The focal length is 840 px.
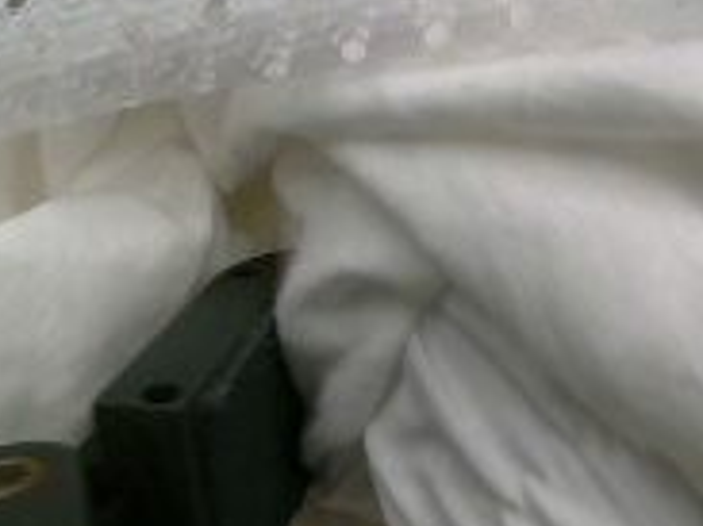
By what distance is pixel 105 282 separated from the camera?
0.094 metres

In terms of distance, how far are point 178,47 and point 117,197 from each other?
0.065 feet

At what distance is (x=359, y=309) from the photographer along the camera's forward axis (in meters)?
0.080

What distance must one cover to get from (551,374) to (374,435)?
21 mm

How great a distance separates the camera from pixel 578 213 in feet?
0.211

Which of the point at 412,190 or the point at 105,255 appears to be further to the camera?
the point at 105,255

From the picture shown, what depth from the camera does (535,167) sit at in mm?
68

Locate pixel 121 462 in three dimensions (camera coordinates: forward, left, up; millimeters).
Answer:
(74, 19, -17)

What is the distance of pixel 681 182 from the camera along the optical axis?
6.4cm

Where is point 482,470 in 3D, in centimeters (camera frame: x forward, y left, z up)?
(7.1, -1.1, -1.8)

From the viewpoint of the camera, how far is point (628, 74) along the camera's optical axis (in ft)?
0.207

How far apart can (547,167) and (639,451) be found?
0.97 inches

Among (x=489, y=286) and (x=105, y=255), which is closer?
(x=489, y=286)

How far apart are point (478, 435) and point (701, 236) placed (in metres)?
0.026

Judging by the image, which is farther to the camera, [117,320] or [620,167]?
[117,320]

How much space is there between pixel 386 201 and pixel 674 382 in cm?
3.0

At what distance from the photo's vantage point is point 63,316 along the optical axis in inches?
3.74

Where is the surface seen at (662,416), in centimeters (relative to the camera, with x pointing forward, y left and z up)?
(6.0, -2.3, -1.2)

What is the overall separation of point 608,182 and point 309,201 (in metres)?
0.029

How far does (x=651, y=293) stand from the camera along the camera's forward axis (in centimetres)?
6.0

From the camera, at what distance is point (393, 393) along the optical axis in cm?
8.1
